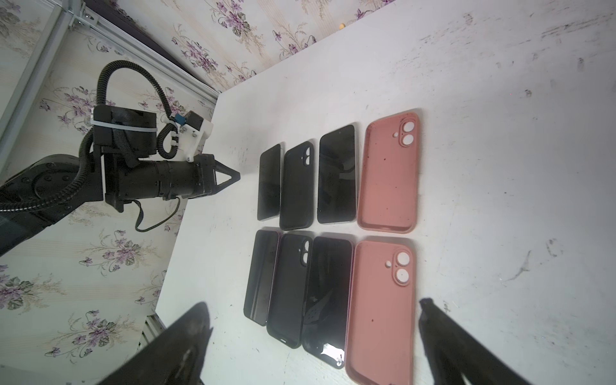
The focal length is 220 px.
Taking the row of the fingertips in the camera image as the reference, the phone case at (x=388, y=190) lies above it.
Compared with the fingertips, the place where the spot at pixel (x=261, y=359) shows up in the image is lower.
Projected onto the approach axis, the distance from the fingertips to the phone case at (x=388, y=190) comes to 20 cm.
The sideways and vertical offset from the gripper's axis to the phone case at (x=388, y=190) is 10 cm to the right and 4 cm down.
